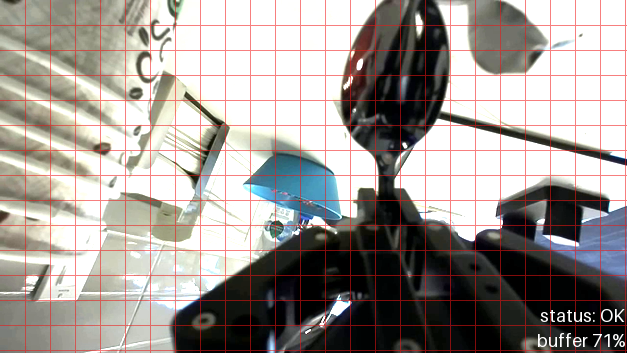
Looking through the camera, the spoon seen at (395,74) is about 14.1 cm away.
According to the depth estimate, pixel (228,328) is 8.3 cm from the camera.
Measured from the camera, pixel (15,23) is 12.2 cm away.
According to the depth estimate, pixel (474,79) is 24.6 cm from the camera.
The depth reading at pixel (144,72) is 15.8 cm.
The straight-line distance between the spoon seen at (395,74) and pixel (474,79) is 13.3 cm.
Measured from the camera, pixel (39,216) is 12.6 cm away.
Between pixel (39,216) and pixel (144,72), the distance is 7.1 cm.
